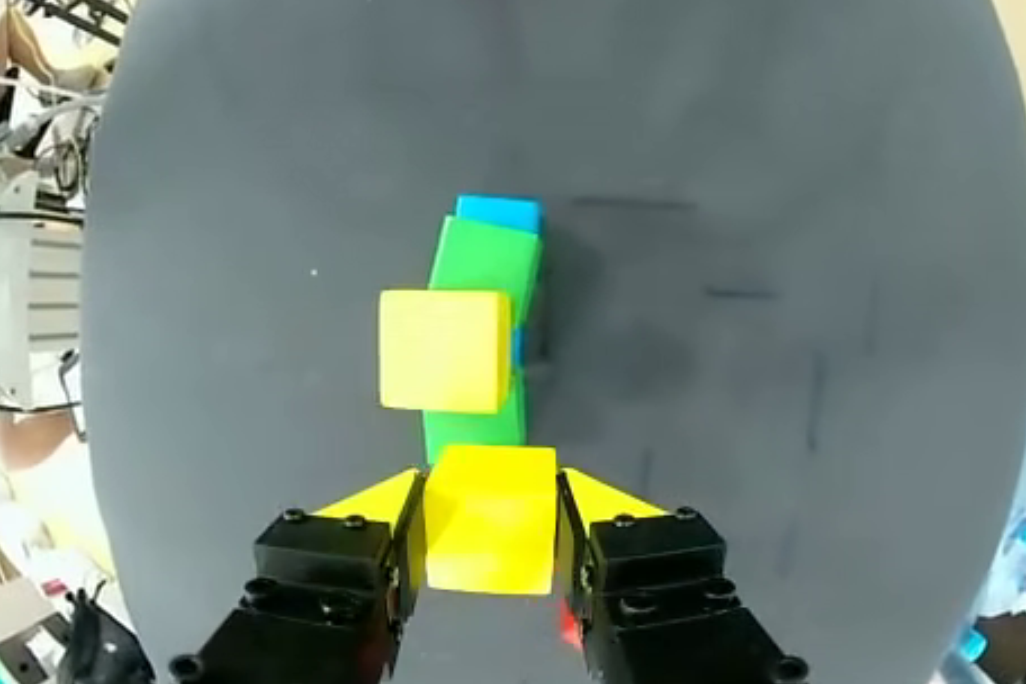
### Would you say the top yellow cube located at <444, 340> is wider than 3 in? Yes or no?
No.

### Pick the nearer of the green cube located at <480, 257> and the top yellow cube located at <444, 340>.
The top yellow cube.

